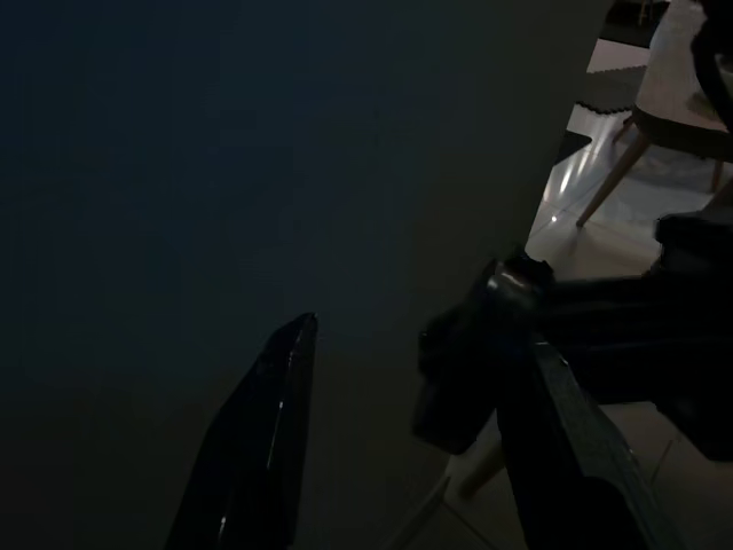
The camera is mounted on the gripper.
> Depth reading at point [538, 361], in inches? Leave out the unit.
3.5
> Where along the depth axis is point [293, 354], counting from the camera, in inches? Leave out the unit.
3.5
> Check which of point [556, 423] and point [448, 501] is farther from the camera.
point [448, 501]
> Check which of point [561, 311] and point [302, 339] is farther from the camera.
point [561, 311]
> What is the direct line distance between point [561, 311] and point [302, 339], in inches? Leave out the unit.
2.6
